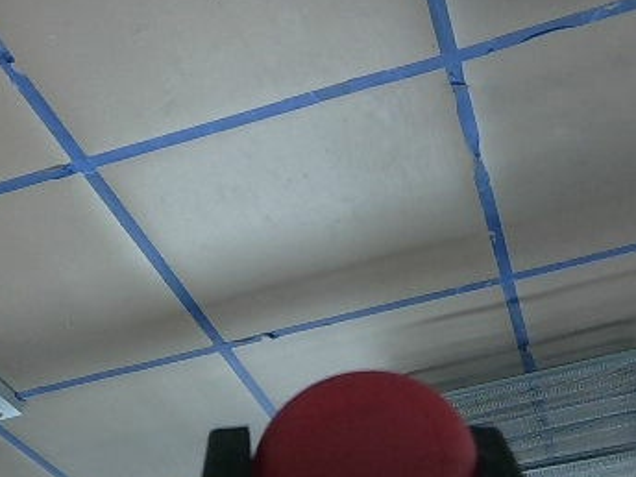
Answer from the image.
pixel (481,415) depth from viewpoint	82.0 cm
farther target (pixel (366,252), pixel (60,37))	pixel (366,252)
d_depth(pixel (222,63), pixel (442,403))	34.2 cm
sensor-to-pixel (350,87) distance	51.2 cm
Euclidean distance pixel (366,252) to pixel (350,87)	16.3 cm
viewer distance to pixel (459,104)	53.1 cm
